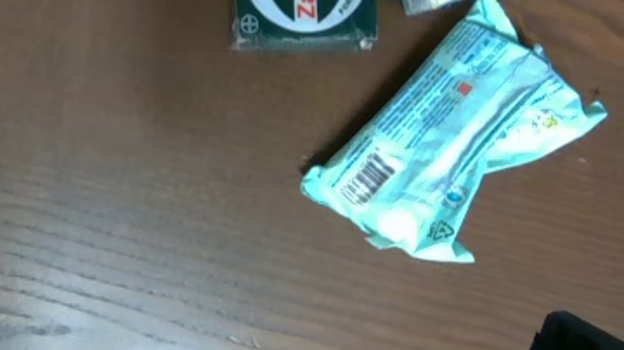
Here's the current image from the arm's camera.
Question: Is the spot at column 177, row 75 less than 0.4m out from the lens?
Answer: yes

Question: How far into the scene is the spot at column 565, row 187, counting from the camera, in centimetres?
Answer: 30.0cm

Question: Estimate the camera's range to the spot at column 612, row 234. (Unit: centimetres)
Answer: 30.8cm

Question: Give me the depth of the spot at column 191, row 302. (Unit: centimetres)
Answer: 26.0cm

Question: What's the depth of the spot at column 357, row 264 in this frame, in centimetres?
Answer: 27.7cm

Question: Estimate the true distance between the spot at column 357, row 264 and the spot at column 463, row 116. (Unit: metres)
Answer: 0.086m

